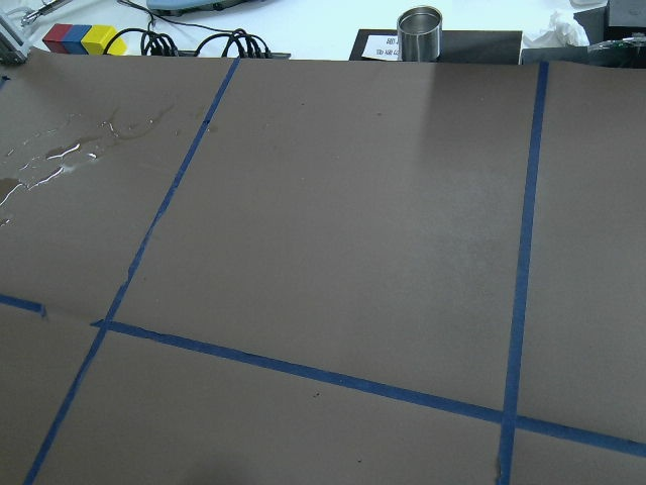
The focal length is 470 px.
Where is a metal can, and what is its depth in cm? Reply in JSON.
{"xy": [419, 35], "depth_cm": 58.0}
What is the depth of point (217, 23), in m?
0.87
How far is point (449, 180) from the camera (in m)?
0.49
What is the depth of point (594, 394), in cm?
36.8
